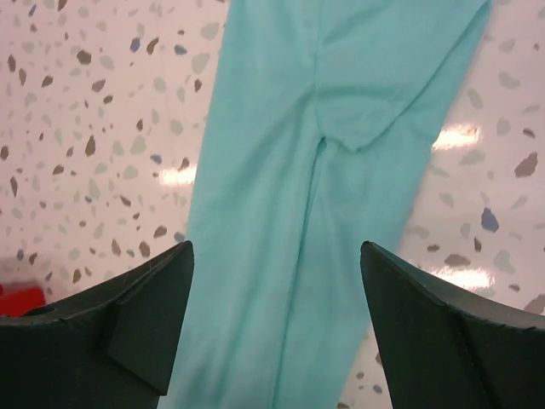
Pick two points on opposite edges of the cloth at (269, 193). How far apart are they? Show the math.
Real span ~ 21.5 cm
Edges: (196, 179), (406, 221)
Span in the image = sqrt((406 - 196)**2 + (221 - 179)**2) = 214 px
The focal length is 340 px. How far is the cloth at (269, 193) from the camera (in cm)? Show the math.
Distance from the camera = focal length * real span / span in the image = 340 * 21.5 / 214 = 34.2 cm
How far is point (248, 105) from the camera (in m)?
0.335
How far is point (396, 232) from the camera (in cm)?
30.8
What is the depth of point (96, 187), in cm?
39.6
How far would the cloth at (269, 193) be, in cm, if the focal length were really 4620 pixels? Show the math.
Distance from the camera = focal length * real span / span in the image = 4620 * 21.5 / 214 = 464.2 cm
